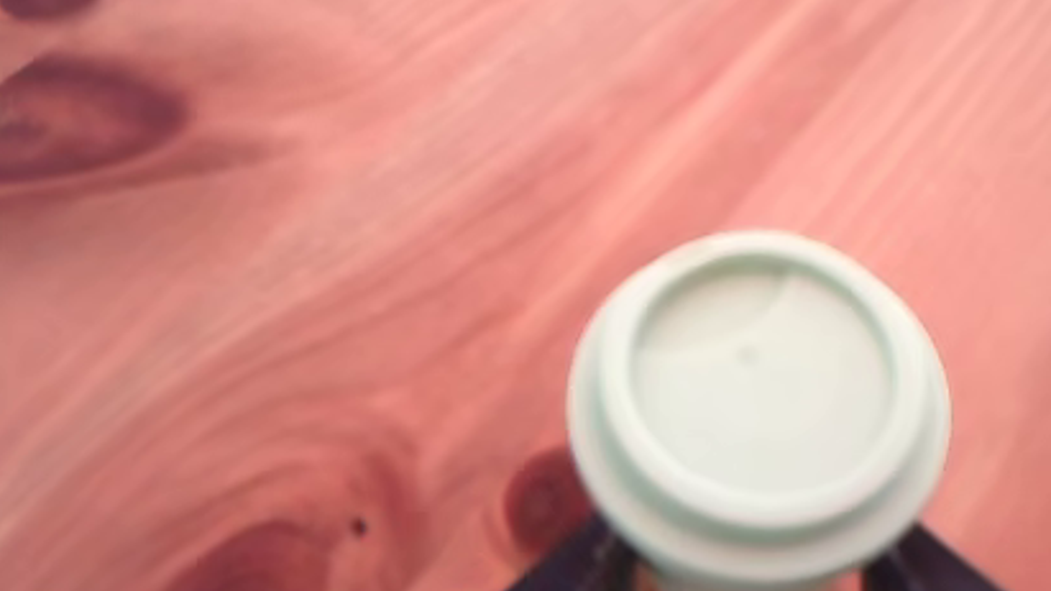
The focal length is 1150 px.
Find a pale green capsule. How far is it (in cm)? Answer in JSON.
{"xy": [758, 415], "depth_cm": 10.8}
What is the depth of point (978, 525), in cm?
14.9
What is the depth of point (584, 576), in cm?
10.6
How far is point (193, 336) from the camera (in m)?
0.148
